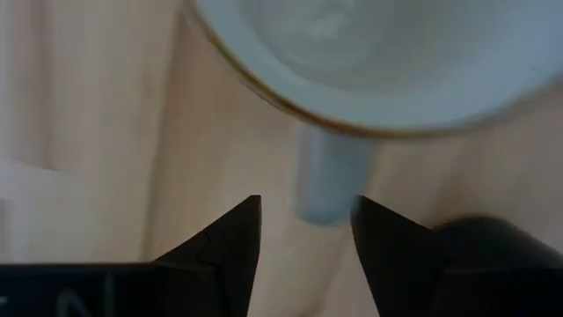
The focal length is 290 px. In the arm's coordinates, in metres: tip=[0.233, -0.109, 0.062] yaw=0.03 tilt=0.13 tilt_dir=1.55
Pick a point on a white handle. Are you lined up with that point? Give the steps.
White handle: at (332, 176)
Going straight down, the gripper lands at: (298, 164)
Error right in the image ≈ 0.023 m
Error up in the image ≈ -0.009 m
Image right, in the arm's axes = (cos(yaw), sin(yaw)) = (cos(0.03), sin(0.03)) = (1.000, 0.030)
Image up, in the arm's axes = (-sin(yaw), cos(yaw)) = (-0.030, 1.000)
Move = error right × image right + error up × image up = 0.023 × (1.000, 0.030) + (-0.009) × (-0.030, 1.000) = (0.023, -0.008) m
New position = tip + move = (0.233, -0.109) + (0.023, -0.008) = (0.256, -0.117) m
Length of the move = √(0.023² + (-0.008)²) = 0.024 m
Lined up (within 0.02 m)? 0.024 ≥ 0.02, so no
